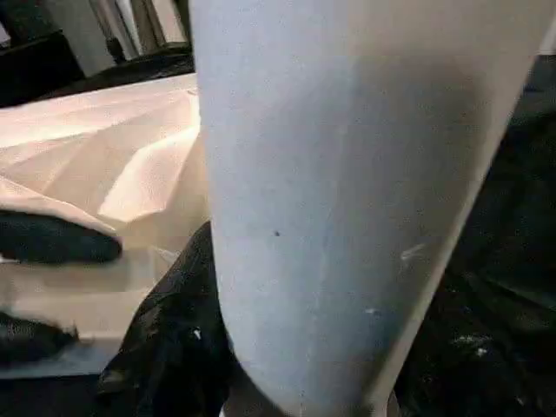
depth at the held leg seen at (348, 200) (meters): 0.05
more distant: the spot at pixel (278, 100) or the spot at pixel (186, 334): spot at pixel (186, 334)
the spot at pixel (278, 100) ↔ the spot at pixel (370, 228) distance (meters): 0.02
